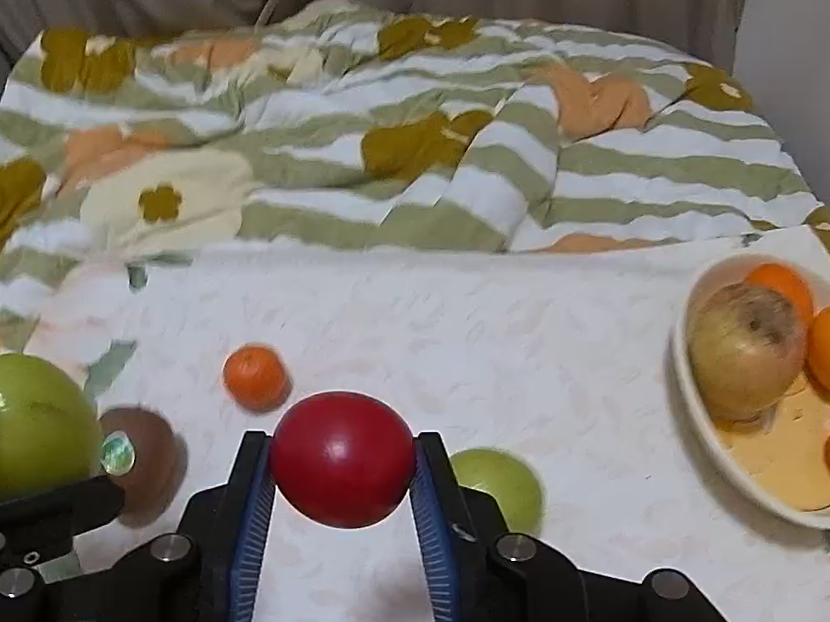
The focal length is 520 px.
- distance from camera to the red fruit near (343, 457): 10.4 cm
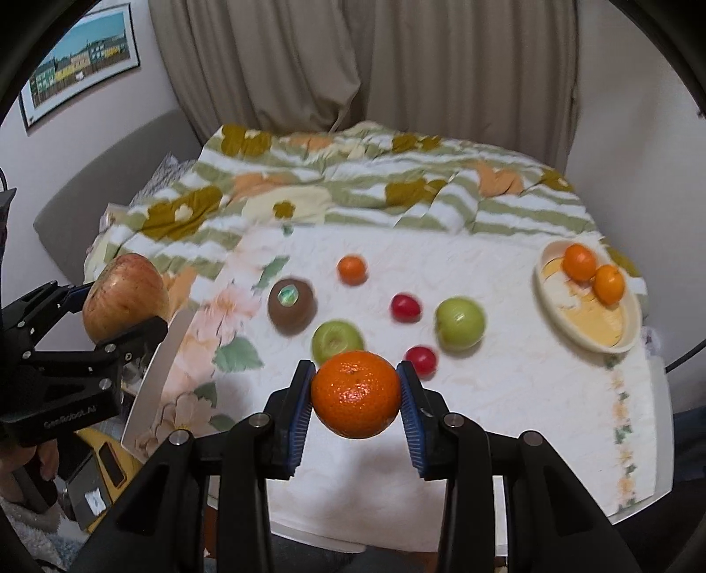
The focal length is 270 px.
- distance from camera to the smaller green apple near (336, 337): 24.6 cm
